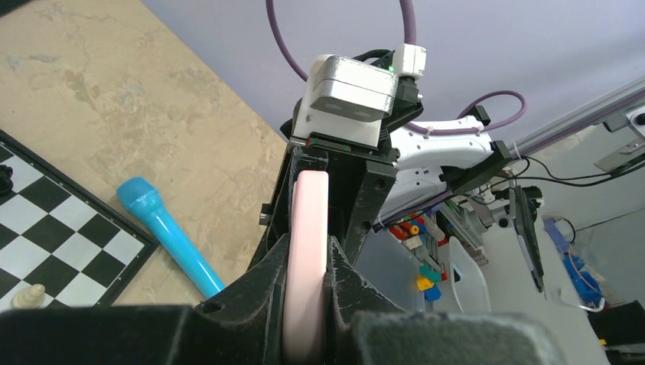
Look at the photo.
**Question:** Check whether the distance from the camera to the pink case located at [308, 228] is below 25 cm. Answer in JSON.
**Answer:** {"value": true}

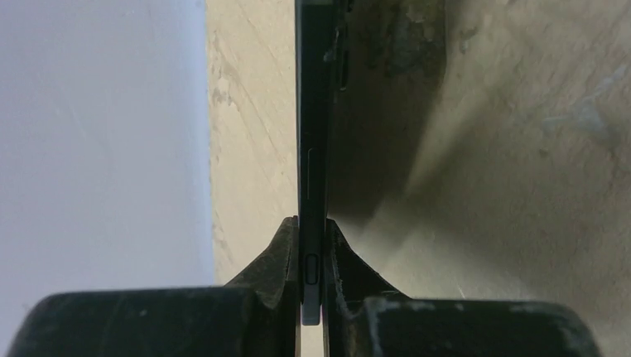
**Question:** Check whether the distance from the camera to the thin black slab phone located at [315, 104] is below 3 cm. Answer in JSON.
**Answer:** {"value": false}

